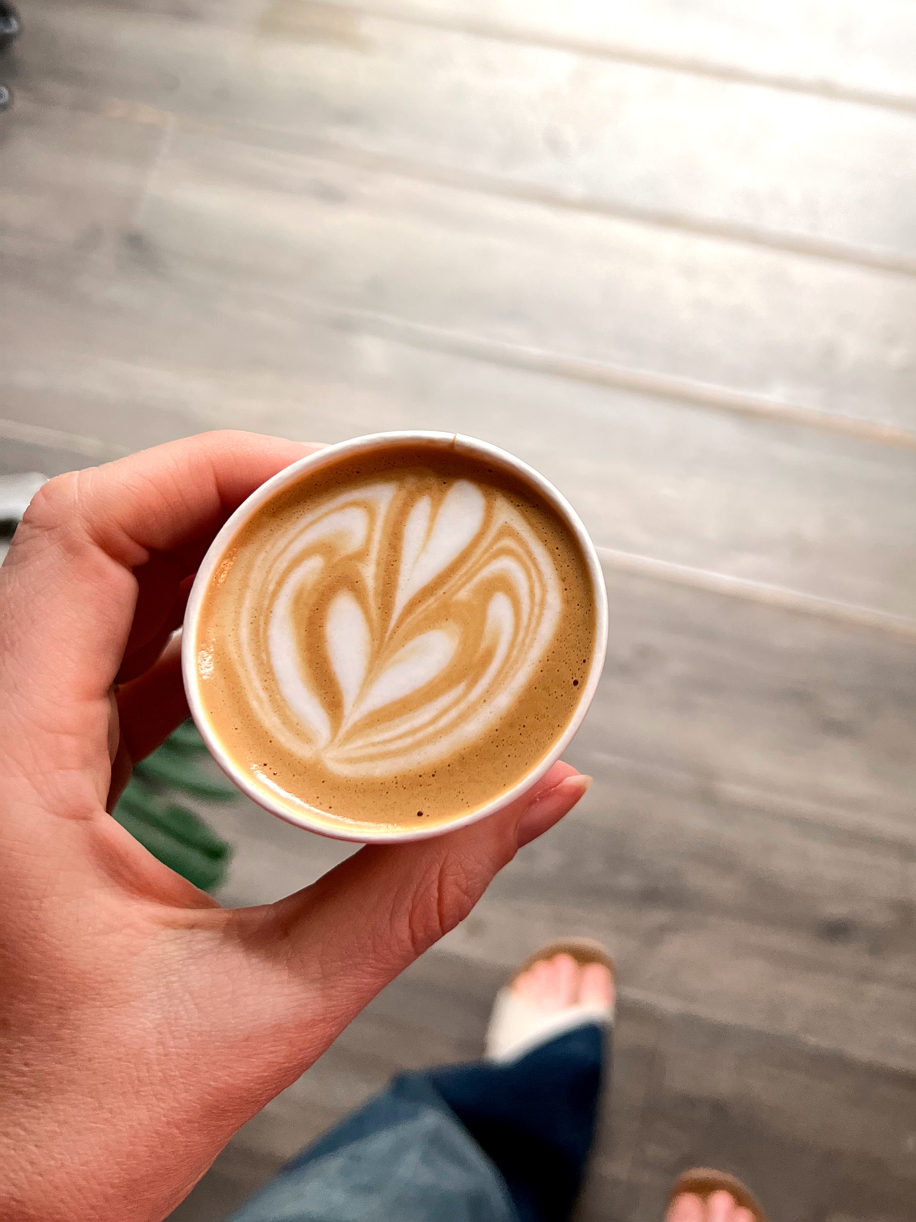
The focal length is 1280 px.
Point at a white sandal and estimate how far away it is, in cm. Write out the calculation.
Location: (530, 1018)
Edges: (486, 1056), (605, 950)
Span in the image = sqrt((605 - 486)^2 + (1056 - 950)^2) = 159 px
True span ≈ 11.5 cm
Depth = focal length * true span / span in the image = 1280 * 11.5 / 159 = 92.6 cm
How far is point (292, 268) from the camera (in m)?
1.002
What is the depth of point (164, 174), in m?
1.016
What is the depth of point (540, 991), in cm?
91.4
